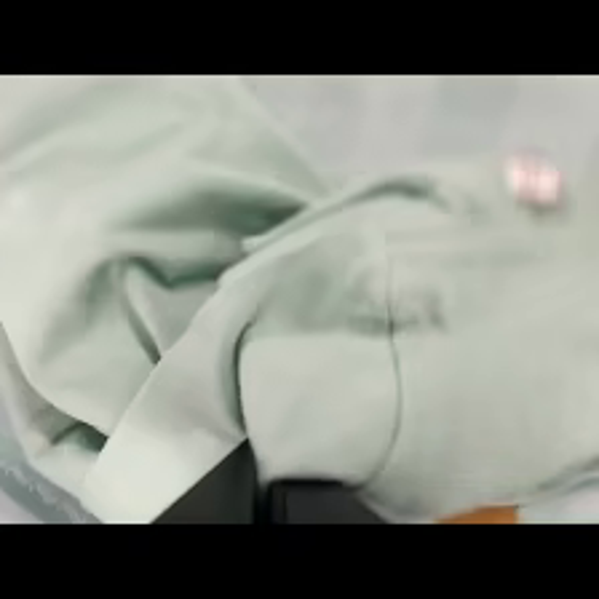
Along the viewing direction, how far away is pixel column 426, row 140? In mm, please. 311 mm
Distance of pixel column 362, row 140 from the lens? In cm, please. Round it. 33 cm
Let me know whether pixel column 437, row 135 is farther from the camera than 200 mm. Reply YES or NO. YES
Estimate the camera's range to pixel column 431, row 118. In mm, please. 311 mm
